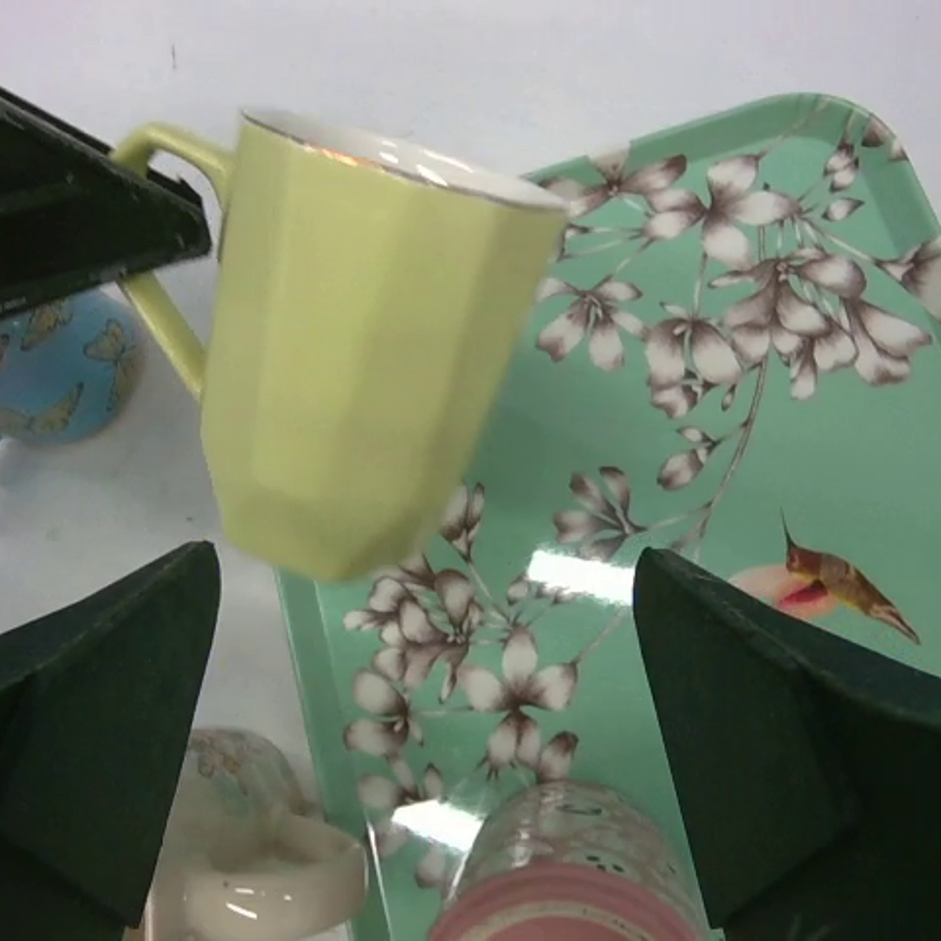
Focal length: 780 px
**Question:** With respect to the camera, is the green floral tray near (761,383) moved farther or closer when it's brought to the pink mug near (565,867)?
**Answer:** closer

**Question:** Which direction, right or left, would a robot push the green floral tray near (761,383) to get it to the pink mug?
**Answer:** left

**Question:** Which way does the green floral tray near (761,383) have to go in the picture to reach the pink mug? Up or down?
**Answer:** down

